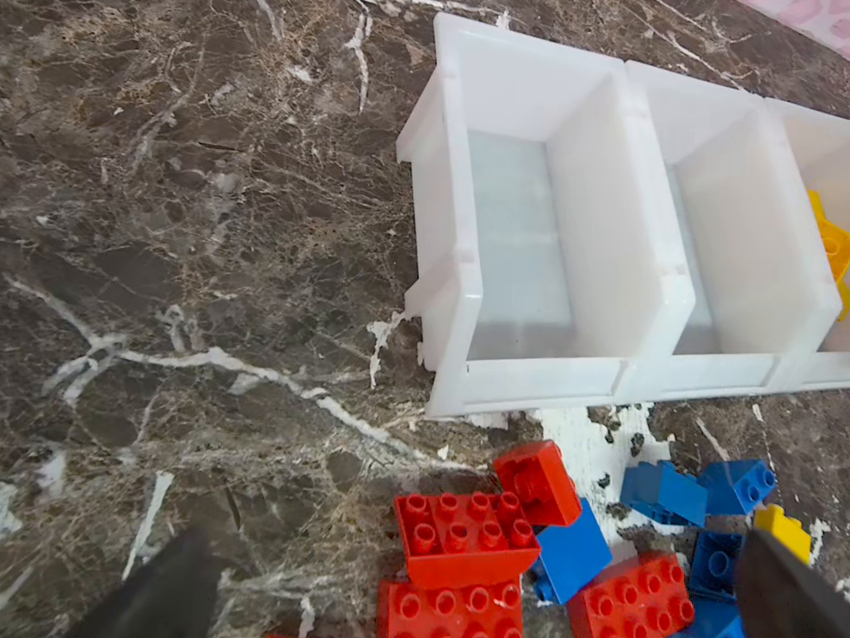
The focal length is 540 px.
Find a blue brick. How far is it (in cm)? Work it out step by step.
Pixel: (739, 481)
Endpoints: (708, 490), (775, 485)
Apparent size = √((775 - 708)² + (490 - 485)²) = 67 px
Real size ≈ 3.8 cm
Depth = focal length × real size / apparent size = 540 × 3.8 / 67 = 30.6 cm
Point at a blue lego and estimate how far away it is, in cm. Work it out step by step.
Pixel: (578, 555)
Endpoints: (534, 582), (600, 529)
Apparent size = √((600 - 534)² + (582 - 529)²) = 85 px
Real size ≈ 4.2 cm
Depth = focal length × real size / apparent size = 540 × 4.2 / 85 = 26.7 cm
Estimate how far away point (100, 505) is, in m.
0.214
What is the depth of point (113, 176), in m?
0.257
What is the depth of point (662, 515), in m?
0.308
